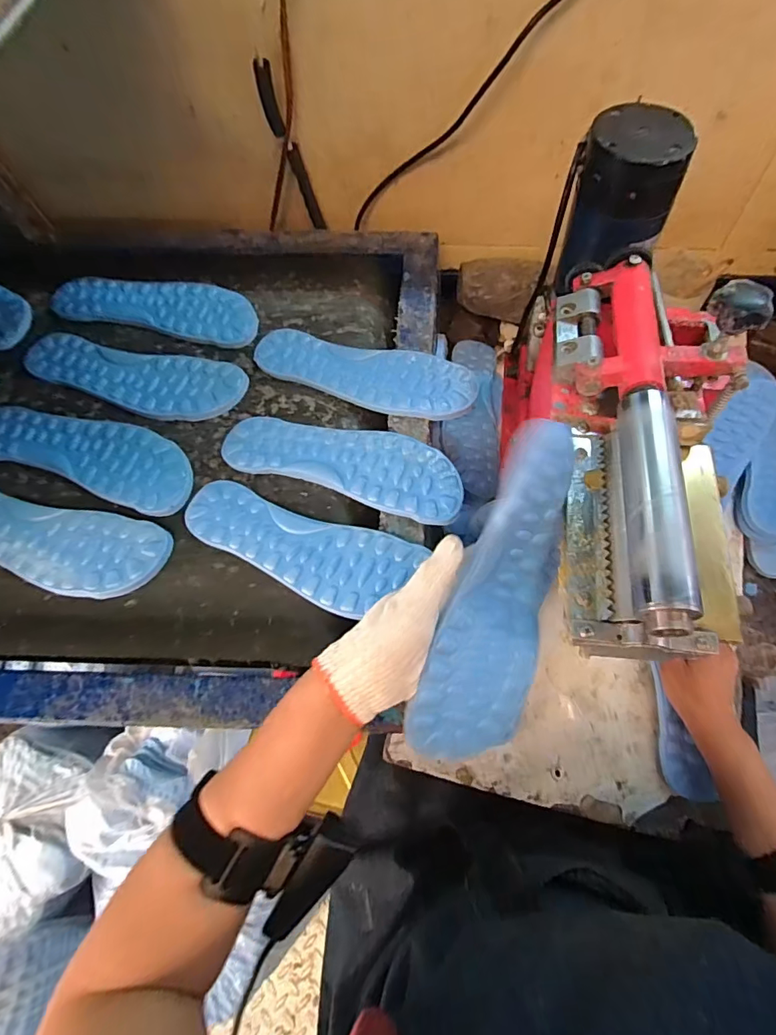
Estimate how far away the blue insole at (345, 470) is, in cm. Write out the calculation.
Edge pixels: (230, 429), (464, 495)
Real size ≈ 24.5 cm
Size in the image = sqrt((464 - 230)^2 + (495 - 429)^2) = 243 px
Focal length ≈ 470 px
Distance from the camera = focal length * real size / size in the image = 470 * 24.5 / 243 = 47.4 cm
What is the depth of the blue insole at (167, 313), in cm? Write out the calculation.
Edge pixels: (54, 291), (259, 328)
Real size ≈ 25.1 cm
Size in the image = sqrt((259 - 54)^2 + (328 - 291)^2) = 208 px
Distance from the camera = focal length * real size / size in the image = 470 * 25.1 / 208 = 56.7 cm
